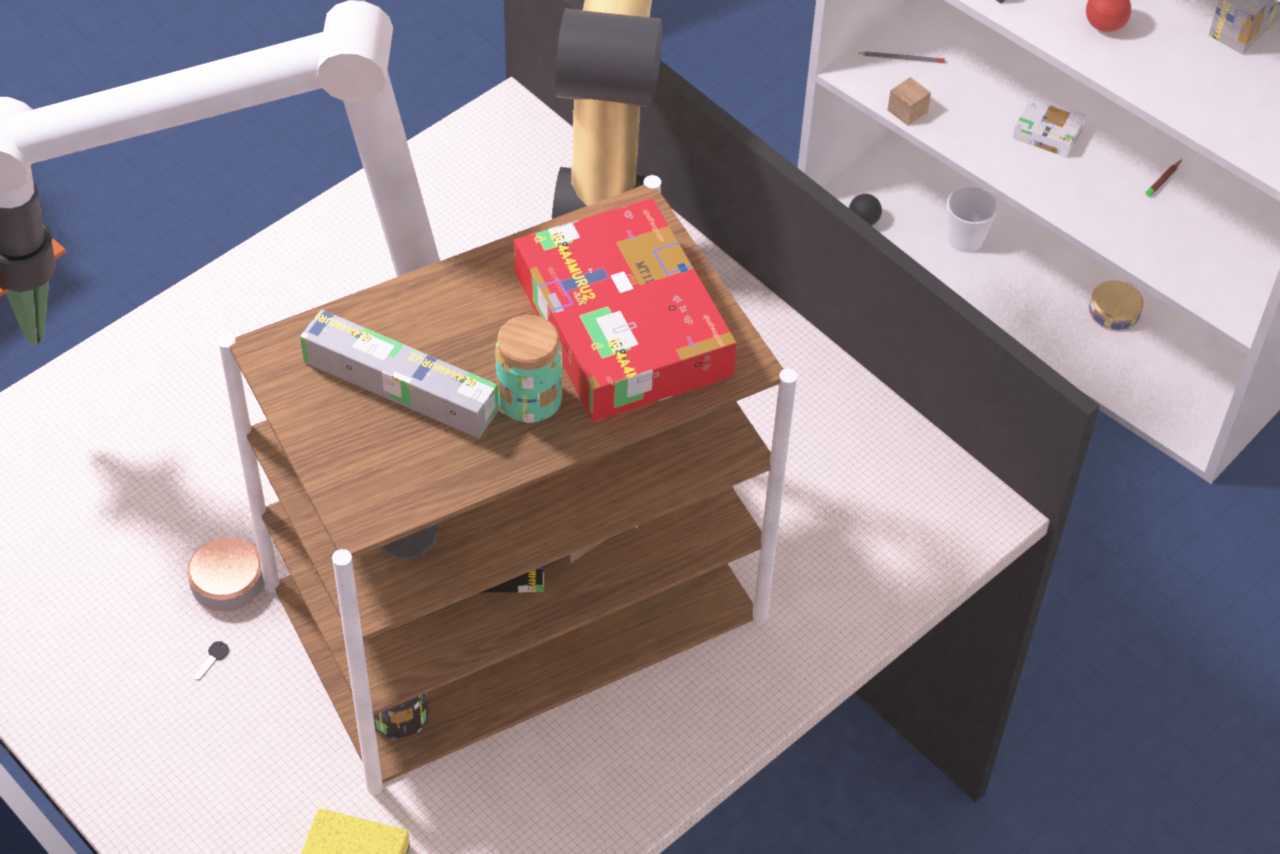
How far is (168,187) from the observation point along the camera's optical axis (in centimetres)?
402.7

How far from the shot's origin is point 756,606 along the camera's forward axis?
105.61 inches

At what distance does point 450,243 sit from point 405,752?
2.448ft

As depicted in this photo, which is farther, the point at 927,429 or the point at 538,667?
the point at 927,429

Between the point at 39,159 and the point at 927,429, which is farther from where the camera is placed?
the point at 927,429

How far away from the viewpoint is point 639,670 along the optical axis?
266.8 centimetres

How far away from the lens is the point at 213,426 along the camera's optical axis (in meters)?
2.86

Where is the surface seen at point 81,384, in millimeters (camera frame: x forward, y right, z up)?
(2893, -684, 52)

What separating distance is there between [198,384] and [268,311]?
13.9 cm

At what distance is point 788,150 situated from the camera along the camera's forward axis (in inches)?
161.83

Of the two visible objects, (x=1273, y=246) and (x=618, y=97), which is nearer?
(x=618, y=97)

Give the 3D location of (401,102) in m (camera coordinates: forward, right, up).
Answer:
(4.159, -0.420, 0.571)

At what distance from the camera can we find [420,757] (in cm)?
258.7

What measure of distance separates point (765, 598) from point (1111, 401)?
4.234ft

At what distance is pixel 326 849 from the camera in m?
2.49

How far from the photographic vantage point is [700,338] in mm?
2307

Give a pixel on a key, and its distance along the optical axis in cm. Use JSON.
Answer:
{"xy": [214, 655], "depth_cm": 266.4}

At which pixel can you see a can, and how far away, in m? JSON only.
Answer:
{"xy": [225, 574], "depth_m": 2.691}

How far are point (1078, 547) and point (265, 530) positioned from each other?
148.4 cm
